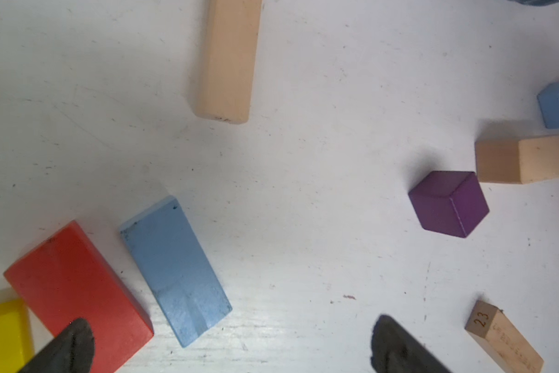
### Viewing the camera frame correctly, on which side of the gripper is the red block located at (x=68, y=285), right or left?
Left

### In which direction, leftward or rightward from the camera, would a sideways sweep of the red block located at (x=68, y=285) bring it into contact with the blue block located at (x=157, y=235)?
Rightward

